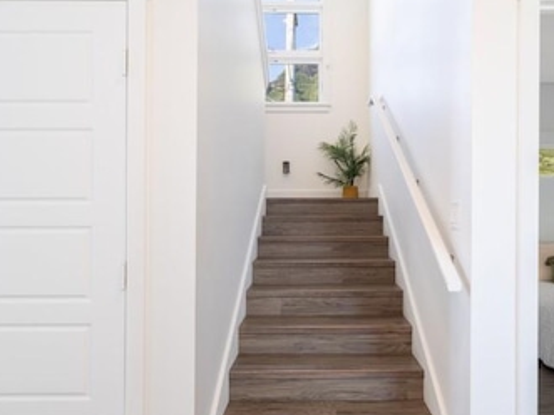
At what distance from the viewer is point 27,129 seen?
7.41 ft

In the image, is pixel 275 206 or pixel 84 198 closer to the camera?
pixel 84 198

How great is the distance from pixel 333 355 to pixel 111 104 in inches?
66.4

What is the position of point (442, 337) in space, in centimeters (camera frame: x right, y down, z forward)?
(75, 58, 248)

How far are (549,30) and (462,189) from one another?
9.49 feet

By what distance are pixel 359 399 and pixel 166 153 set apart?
1508 millimetres

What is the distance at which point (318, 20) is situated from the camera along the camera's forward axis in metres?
6.12

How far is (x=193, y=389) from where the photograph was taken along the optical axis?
2144 mm

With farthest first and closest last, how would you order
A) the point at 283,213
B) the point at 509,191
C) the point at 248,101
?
1. the point at 283,213
2. the point at 248,101
3. the point at 509,191

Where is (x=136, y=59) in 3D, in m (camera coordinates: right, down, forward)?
(-0.51, -0.54, 2.20)

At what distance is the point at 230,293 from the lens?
296 cm

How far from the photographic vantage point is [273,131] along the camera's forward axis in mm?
5861

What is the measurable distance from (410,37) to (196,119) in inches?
70.0

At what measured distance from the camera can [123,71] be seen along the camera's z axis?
222 cm

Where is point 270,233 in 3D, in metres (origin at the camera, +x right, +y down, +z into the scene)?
(-0.04, 0.20, 4.23)

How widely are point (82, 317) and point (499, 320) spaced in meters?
1.56

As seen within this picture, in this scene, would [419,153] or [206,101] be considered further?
[419,153]

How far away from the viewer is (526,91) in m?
2.06

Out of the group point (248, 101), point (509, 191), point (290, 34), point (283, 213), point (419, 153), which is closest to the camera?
point (509, 191)

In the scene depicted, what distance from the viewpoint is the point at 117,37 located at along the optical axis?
7.31ft

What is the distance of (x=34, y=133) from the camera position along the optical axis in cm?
226

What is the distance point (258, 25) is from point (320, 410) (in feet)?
9.23
